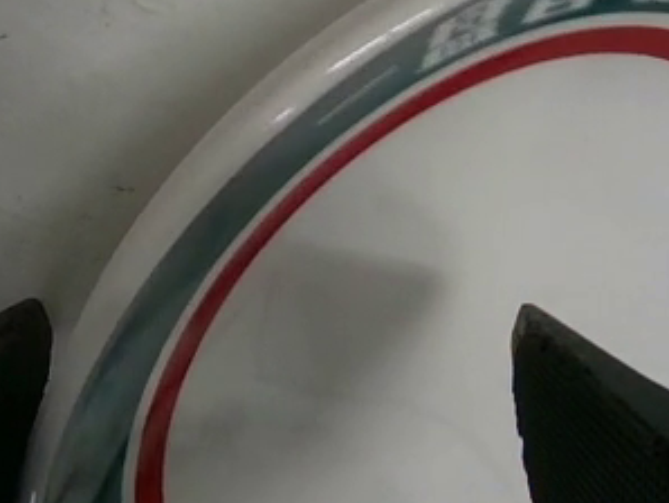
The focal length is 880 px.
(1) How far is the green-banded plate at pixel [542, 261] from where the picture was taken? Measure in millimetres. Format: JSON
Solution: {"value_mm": 189}
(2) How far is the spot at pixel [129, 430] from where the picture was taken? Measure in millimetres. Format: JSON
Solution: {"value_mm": 152}
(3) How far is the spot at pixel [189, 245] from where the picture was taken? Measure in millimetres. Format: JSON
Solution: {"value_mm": 125}
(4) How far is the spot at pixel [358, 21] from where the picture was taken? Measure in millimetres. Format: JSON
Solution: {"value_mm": 119}
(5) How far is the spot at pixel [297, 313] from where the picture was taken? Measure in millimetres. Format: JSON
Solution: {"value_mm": 166}
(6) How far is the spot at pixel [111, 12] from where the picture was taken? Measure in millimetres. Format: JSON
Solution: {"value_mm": 125}
